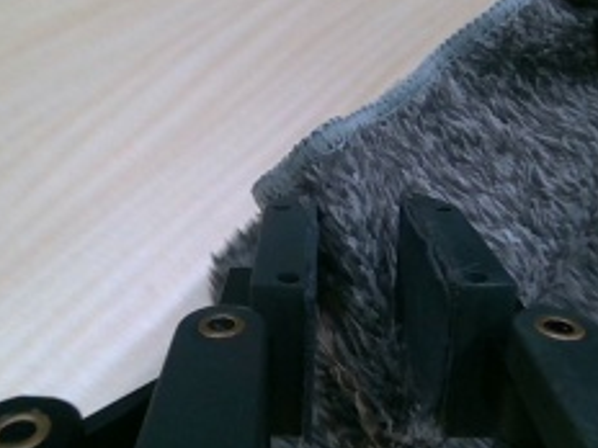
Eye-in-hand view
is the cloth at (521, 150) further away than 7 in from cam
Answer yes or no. no
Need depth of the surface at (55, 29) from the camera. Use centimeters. Approximately 24 cm.
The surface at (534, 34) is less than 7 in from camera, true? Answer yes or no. yes
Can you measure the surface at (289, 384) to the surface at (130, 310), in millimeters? Best guess: 100 mm.
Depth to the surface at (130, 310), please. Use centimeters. Depth: 17 cm.
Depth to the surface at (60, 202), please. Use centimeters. About 19 cm.
